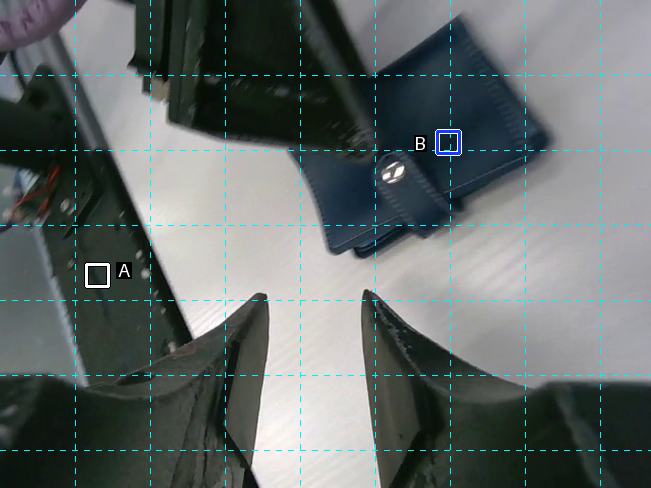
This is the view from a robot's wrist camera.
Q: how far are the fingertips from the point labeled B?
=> From the end effector fingertips to the point labeled B it is 9.3 cm.
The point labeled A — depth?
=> From the lens, the point labeled A is about 34.4 cm away.
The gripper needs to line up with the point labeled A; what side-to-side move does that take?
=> The TCP must translate sideways to align with the point labeled A, by 19.4 cm to the left.
